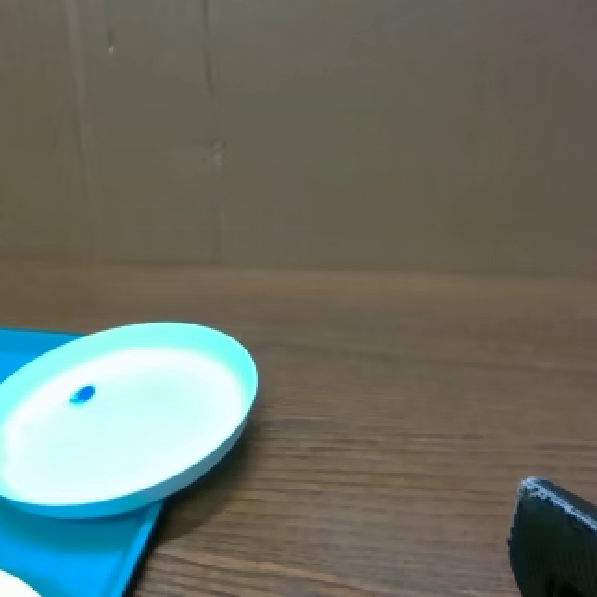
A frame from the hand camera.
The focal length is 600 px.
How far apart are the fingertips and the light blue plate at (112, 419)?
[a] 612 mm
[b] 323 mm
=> b
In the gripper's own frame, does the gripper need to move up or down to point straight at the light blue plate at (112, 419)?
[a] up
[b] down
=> b
